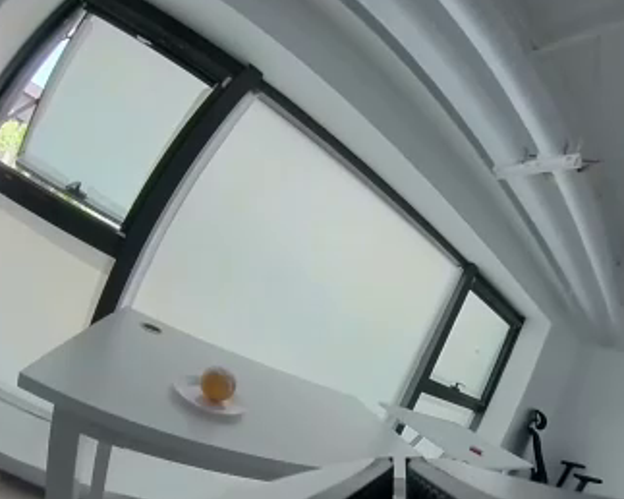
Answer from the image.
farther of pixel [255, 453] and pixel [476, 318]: Pixel [476, 318]
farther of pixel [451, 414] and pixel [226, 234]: Pixel [451, 414]
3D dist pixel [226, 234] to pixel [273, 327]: 0.5 m
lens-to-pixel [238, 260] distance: 1.3 m
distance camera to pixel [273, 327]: 1.4 m
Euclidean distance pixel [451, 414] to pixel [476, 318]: 0.8 m
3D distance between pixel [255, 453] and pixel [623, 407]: 3.2 m
